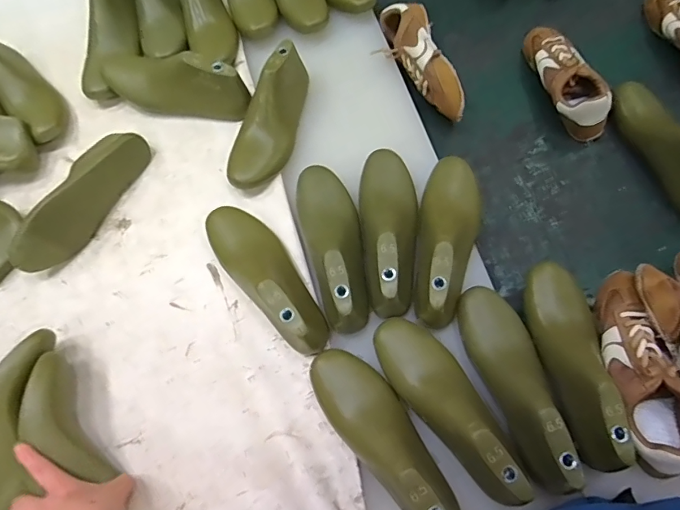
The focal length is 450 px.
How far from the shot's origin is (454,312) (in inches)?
21.48

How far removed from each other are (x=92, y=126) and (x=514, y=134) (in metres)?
0.685

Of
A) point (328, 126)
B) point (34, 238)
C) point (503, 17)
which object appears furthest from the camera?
point (503, 17)

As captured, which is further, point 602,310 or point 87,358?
point 87,358

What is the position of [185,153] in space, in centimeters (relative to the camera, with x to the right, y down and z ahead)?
(-23.5, -15.6, 70.3)

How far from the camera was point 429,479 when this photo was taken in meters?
0.446

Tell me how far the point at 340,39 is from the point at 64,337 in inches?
23.89

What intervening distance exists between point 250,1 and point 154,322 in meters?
0.551

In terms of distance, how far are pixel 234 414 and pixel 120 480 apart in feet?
0.440

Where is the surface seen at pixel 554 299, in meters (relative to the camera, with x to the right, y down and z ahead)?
(0.263, 0.054, 0.530)

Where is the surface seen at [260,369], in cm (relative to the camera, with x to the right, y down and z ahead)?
(-9.9, 14.5, 57.5)

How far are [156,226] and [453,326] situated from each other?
0.440 m

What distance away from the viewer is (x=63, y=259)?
0.651 meters

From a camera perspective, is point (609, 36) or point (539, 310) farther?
point (609, 36)

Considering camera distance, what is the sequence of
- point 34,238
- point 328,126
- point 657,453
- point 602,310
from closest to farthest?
point 657,453, point 602,310, point 34,238, point 328,126

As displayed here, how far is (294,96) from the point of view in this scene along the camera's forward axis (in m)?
0.677

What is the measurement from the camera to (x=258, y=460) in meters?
0.531

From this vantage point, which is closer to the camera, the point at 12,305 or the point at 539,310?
the point at 539,310

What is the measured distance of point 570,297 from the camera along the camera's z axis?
1.736 ft

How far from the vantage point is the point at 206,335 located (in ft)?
1.978

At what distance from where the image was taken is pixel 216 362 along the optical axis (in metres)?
0.589

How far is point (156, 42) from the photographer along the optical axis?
76.8cm

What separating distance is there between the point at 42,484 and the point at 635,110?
93.0 cm
